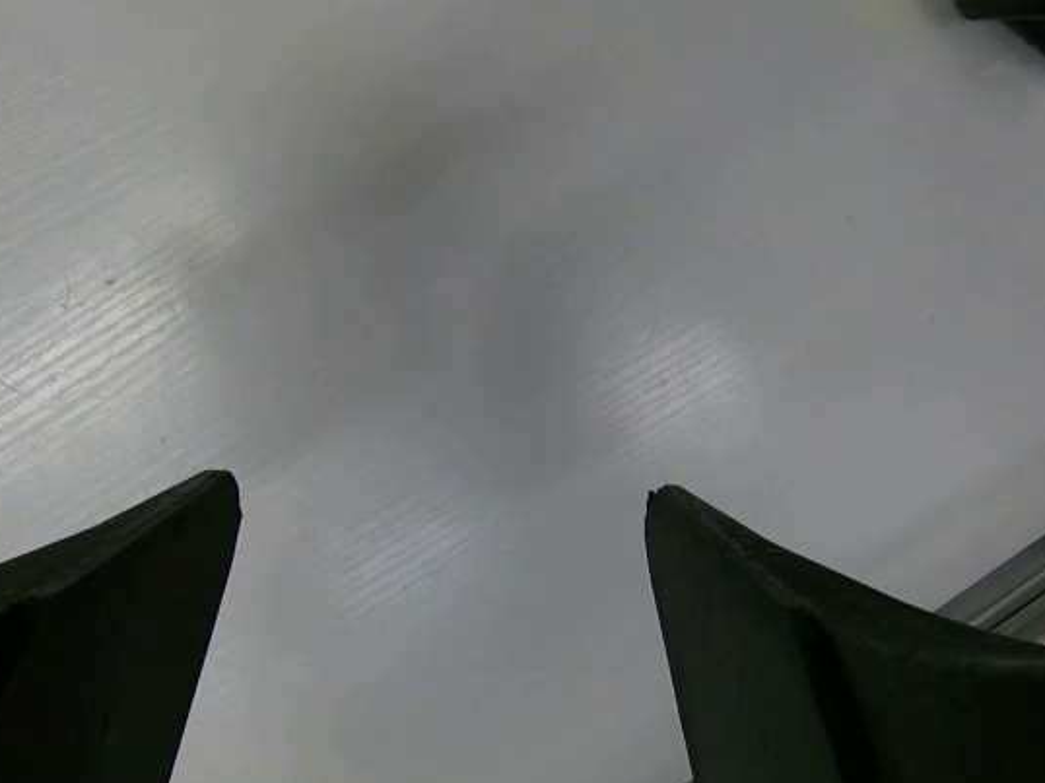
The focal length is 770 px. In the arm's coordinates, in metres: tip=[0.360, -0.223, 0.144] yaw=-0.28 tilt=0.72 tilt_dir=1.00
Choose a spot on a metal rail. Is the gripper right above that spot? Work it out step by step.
Metal rail: pixel (1036, 591)
Where the gripper would land: (364, 387)
Gap right in the picture ≈ 0.334 m
Gap up in the picture ≈ -0.116 m
Picture right, in the arm's axes = (cos(yaw), sin(yaw)) = (cos(-0.28), sin(-0.28)) = (0.961, -0.276)
Picture up, in the arm's axes = (-sin(yaw), cos(yaw)) = (0.276, 0.961)
Move = gap right × picture right + gap up × picture up = 0.334 × (0.961, -0.276) + (-0.116) × (0.276, 0.961) = (0.289, -0.204) m
New position = tip + move = (0.360, -0.223) + (0.289, -0.204) = (0.649, -0.427) m
Distance to move = √(0.289² + (-0.204)²) = 0.354 m
Lined up (within 0.02 m)? 0.354 ≥ 0.02, so no
